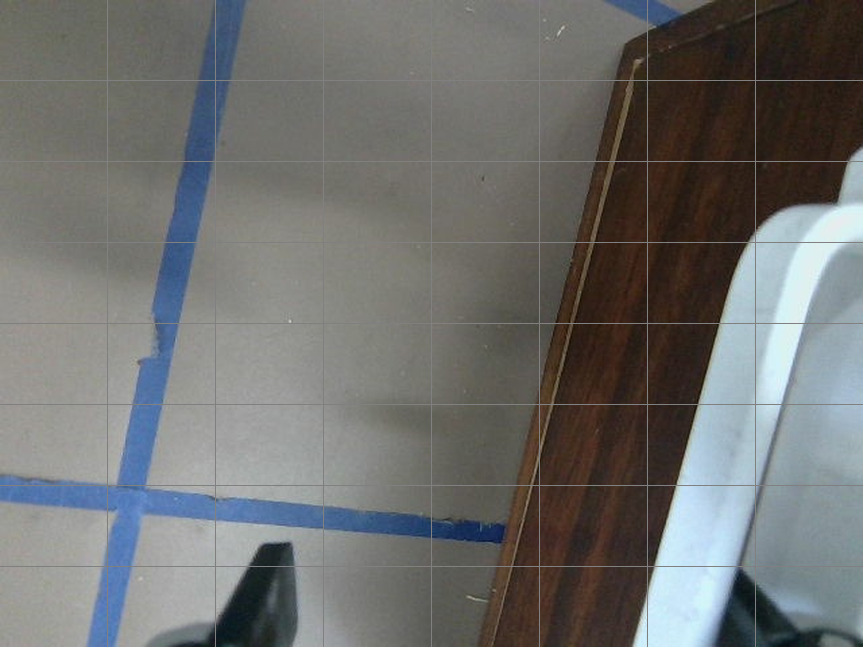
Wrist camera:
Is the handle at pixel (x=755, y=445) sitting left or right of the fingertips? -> Hmm, right.
